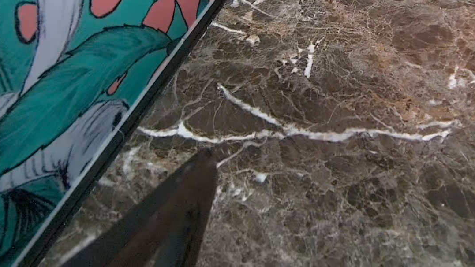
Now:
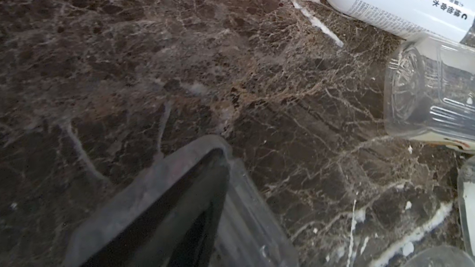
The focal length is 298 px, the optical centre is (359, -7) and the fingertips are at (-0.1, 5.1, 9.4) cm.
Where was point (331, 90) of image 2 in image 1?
out of view
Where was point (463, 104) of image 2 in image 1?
out of view
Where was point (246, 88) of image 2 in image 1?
out of view
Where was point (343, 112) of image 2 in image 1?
out of view
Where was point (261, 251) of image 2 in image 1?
out of view
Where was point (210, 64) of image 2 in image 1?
out of view
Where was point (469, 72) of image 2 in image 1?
out of view
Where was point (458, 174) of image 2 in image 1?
out of view
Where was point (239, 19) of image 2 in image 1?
[470, 251]
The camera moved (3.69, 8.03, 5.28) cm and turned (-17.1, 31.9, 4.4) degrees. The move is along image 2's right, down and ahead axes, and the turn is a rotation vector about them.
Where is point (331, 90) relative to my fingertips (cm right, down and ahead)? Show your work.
In image 1: out of view, so can't triangulate
Estimated depth ≈ 21.1 cm
Right of the camera ≈ -2.0 cm
Down from the camera ≈ 6.4 cm
Offset = (right, down, depth) - fingertips = (-2.0, 6.4, 21.1) - (-0.1, 5.1, 9.4) = (-1.9, 1.3, 11.7) cm
Would closing now pinch that exact spot? no
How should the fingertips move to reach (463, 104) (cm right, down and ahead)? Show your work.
In image 1: out of view, so can't triangulate
Estimated depth ≈ 17.5 cm
Right of the camera ≈ 6.1 cm
Down from the camera ≈ 6.1 cm
Offset = (right, down, depth) - fingertips = (6.1, 6.1, 17.5) - (-0.1, 5.1, 9.4) = (6.2, 1.0, 8.1) cm
Would closing now pinch that exact spot? no
